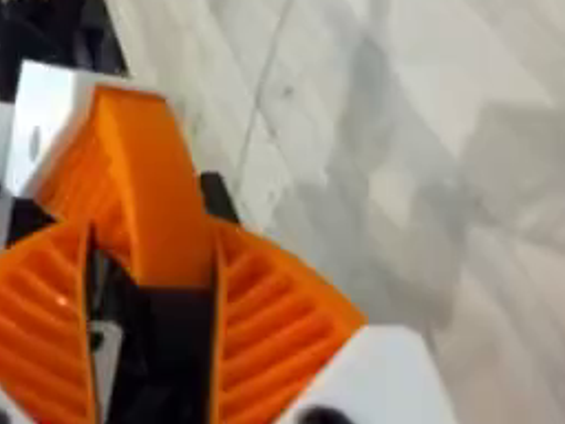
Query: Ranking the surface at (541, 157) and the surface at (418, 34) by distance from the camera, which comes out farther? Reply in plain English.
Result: From the camera's viewpoint, the farther of the surface at (541, 157) and the surface at (418, 34) is the surface at (418, 34).
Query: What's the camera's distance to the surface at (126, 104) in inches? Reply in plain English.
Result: The surface at (126, 104) sits 6.6 inches from the camera.
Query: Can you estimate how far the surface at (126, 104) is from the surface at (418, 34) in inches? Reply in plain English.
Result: A straight line from the surface at (418, 34) to the surface at (126, 104) would be 8.1 inches long.
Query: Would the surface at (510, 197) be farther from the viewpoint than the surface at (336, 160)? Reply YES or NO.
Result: NO
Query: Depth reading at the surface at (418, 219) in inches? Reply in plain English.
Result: Along the camera's viewing axis, the surface at (418, 219) is 13.5 inches out.
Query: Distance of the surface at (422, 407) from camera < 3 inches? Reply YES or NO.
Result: NO
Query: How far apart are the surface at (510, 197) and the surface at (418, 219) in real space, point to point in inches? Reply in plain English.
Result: Taking depth into account, the surface at (510, 197) and the surface at (418, 219) are 1.9 inches apart.
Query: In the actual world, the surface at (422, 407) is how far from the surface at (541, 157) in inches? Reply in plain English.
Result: The surface at (422, 407) and the surface at (541, 157) sit about 7.5 inches from each other.
